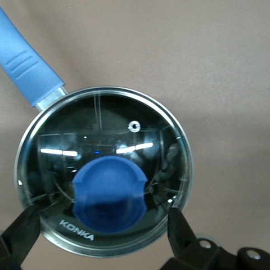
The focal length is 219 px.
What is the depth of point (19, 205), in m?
0.293
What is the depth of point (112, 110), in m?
0.199
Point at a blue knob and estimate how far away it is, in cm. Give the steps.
Position in the image: (110, 194)
Endpoints: (109, 156), (109, 233)
Span in the image = 233 − 156 = 77 px
True span ≈ 5.9 cm
Depth = focal length × true span / span in the image = 219 × 5.9 / 77 = 16.8 cm
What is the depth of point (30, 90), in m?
0.201
